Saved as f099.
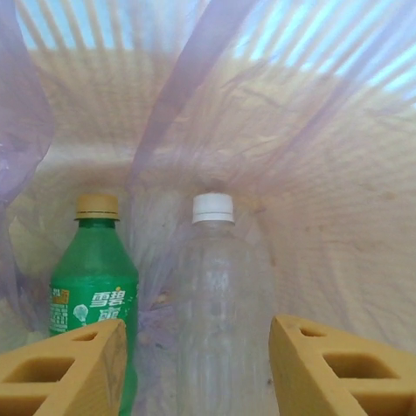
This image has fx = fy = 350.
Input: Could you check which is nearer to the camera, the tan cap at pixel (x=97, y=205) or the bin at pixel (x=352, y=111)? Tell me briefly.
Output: The bin is nearer.
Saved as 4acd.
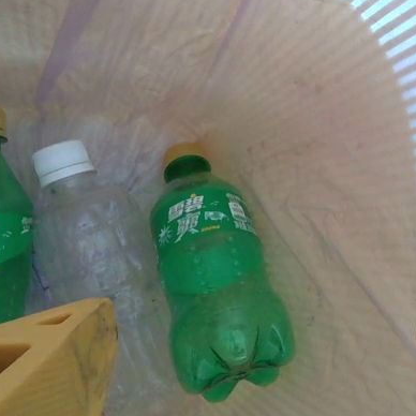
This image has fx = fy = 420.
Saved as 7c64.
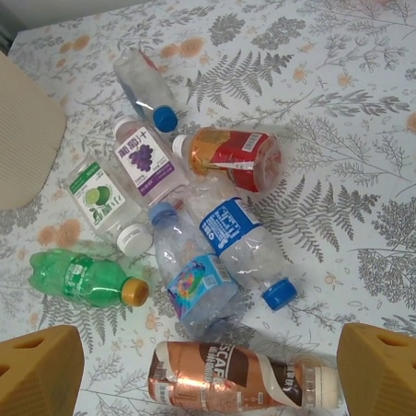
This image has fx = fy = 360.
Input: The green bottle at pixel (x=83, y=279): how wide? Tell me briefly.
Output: Looks like 5.0 cm.
